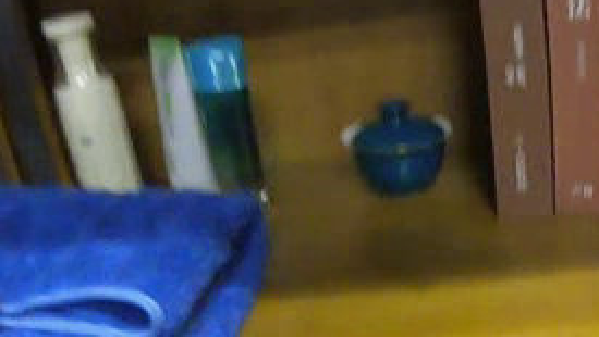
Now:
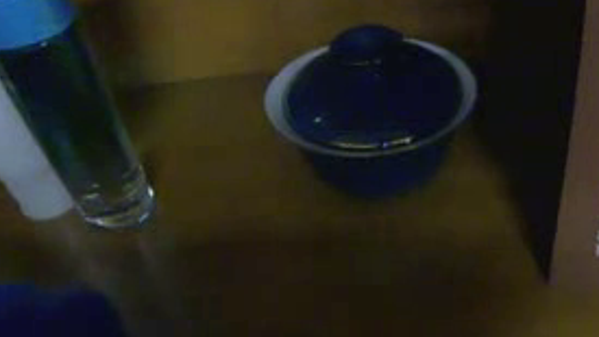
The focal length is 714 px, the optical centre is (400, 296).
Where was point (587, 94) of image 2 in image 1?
[494, 101]
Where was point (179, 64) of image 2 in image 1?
[285, 149]
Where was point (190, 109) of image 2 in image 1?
[293, 176]
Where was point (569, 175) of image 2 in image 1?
[494, 137]
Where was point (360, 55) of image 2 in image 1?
[390, 114]
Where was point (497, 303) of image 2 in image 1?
[470, 223]
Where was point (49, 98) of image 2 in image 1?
[225, 124]
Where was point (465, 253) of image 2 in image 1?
[451, 208]
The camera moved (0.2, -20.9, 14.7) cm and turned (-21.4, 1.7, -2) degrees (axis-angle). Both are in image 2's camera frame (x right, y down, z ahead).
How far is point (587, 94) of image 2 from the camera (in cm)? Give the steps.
In image 1: (494, 101)
Lens distortion: too large to triangulate
Estimated depth ≈ 17.0 cm
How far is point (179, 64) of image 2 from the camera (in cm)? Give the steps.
In image 1: (285, 149)
Lens distortion: too large to triangulate
Estimated depth ≈ 33.2 cm
